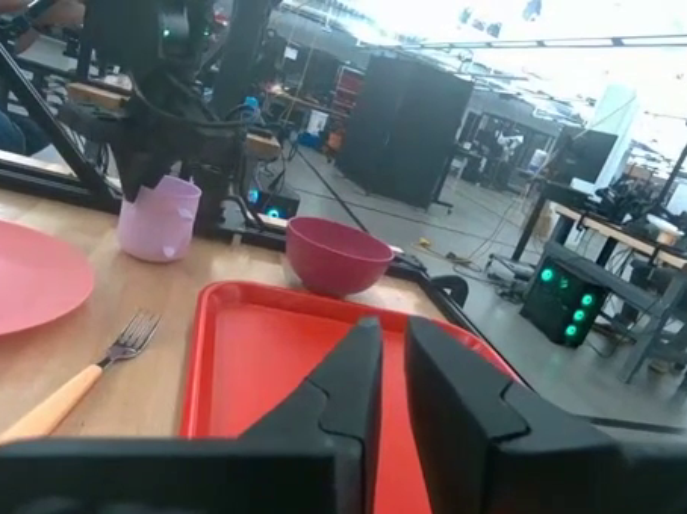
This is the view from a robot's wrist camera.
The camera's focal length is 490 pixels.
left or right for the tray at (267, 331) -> left
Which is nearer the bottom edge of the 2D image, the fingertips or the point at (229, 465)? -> the point at (229, 465)
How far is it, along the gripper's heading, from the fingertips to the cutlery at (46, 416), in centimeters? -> roughly 16.1 centimeters
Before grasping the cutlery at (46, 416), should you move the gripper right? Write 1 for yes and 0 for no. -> 0
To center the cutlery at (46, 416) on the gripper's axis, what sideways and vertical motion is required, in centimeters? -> left by 20.3 centimeters / down by 14.1 centimeters
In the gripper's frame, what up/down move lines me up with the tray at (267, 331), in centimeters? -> down by 18.6 centimeters
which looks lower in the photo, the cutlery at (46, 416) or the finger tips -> the cutlery at (46, 416)
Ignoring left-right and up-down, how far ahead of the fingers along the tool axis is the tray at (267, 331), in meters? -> roughly 0.363 meters
